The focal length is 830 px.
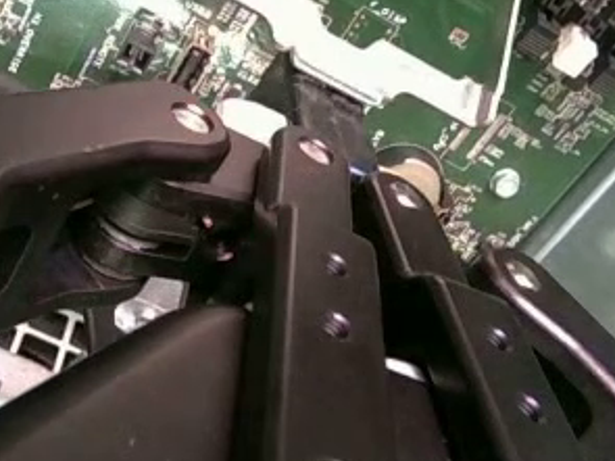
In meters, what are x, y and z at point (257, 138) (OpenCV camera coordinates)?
(-0.008, -0.015, 0.137)

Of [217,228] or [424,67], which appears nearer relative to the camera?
[217,228]

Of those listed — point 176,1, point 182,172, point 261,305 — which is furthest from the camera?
point 176,1

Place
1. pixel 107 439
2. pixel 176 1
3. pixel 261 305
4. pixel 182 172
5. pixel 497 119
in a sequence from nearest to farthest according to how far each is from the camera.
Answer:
1. pixel 107 439
2. pixel 261 305
3. pixel 182 172
4. pixel 176 1
5. pixel 497 119

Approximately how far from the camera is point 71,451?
6.6 cm

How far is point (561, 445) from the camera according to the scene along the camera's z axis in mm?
89

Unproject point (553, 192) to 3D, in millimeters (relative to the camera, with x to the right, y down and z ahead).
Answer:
(65, -10, 225)

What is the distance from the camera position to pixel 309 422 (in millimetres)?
73

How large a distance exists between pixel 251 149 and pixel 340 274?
39 millimetres

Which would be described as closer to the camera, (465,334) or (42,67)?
(465,334)

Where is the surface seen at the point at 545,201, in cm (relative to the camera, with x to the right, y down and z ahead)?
(6.3, -0.8, 22.6)

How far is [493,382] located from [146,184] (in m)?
0.049

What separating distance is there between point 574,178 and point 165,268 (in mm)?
141

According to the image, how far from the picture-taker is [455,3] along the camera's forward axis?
0.634ft

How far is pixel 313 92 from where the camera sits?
0.503ft

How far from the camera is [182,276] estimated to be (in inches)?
4.65

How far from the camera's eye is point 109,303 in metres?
0.114

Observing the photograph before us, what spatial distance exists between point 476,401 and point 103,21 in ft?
0.457

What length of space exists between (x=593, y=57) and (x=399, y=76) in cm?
4.4

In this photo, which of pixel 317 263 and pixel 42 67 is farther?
pixel 42 67

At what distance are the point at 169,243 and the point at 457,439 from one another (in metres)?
0.047

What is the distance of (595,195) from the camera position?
0.219 m

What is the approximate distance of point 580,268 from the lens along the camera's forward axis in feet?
0.701
